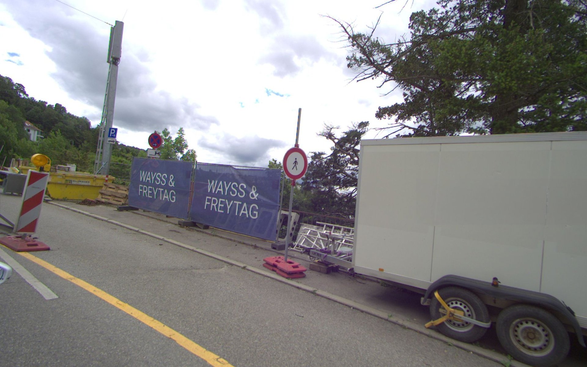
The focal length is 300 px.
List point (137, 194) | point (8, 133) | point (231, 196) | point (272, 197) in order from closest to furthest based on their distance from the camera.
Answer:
point (272, 197), point (231, 196), point (137, 194), point (8, 133)

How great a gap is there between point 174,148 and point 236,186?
9206mm

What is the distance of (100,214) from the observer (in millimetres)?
10035

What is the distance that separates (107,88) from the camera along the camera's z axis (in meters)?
16.3

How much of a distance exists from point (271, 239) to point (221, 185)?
231 cm

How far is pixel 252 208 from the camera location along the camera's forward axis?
26.4ft

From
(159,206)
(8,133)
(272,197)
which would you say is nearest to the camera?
(272,197)

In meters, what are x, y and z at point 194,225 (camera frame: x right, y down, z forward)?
(-3.18, 1.03, 9.56)

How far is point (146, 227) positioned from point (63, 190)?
20.9 ft

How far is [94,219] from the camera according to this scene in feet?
30.2

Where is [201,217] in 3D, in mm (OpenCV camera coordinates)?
(-2828, 757, 9144)

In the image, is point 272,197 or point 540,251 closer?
point 540,251

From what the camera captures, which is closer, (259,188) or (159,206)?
(259,188)

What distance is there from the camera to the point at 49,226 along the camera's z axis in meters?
7.11

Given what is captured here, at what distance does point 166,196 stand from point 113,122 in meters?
9.24

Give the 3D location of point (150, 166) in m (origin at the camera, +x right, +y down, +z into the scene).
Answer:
(-5.10, -0.86, 10.65)

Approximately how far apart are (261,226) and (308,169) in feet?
8.61

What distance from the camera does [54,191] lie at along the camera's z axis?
1201 centimetres

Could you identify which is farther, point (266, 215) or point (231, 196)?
point (231, 196)

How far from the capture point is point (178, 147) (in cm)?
1586

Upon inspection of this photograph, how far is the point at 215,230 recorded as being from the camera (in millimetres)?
8849

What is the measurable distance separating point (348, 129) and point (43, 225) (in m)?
9.53

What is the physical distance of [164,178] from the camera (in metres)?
10.1
